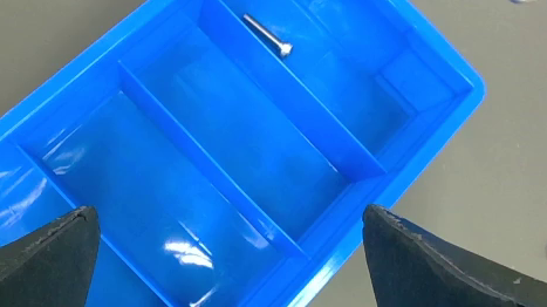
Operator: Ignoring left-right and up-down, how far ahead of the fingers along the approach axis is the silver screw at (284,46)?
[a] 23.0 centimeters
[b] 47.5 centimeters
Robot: a
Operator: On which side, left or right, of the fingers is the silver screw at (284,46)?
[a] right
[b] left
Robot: a
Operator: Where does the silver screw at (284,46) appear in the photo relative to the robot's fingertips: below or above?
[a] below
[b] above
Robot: b
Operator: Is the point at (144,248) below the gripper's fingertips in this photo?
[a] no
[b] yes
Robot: b
